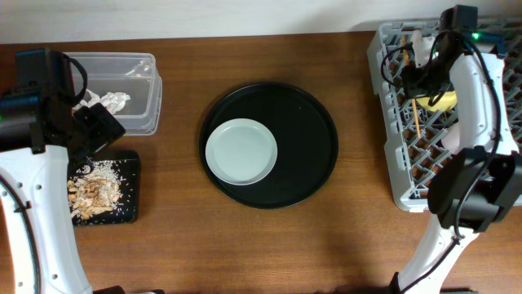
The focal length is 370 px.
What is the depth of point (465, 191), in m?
0.510
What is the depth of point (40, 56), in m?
0.451
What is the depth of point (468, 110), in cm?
54.8
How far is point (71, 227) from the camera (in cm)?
41.6
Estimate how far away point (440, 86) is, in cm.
72.9
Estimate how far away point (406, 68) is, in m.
0.773
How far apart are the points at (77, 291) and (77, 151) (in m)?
0.206
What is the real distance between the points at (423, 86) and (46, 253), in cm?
70.7
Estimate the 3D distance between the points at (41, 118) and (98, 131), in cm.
19.0
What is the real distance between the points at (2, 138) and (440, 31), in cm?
71.1
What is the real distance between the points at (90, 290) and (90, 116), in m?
0.271
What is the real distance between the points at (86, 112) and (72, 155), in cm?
8.4
